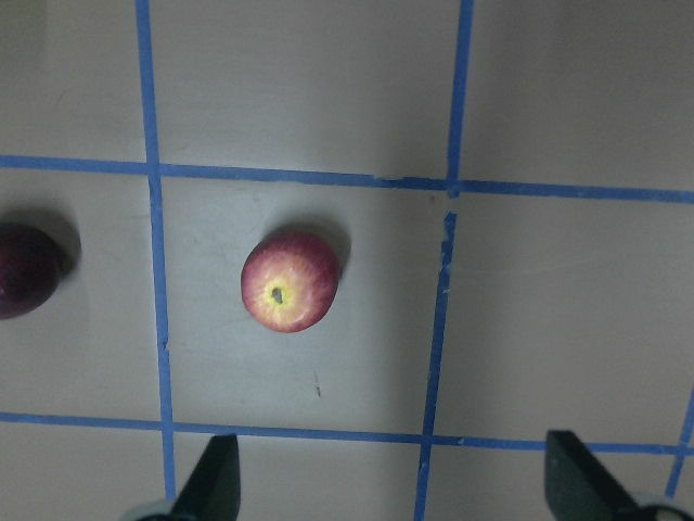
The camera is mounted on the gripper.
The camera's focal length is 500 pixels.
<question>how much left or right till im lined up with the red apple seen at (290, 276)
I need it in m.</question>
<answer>left: 0.057</answer>
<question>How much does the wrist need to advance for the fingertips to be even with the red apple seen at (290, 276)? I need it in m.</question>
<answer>0.206</answer>
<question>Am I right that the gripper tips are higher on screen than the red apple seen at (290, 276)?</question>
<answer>no</answer>
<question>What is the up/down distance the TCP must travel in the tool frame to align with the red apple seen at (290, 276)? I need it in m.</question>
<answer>up: 0.024</answer>
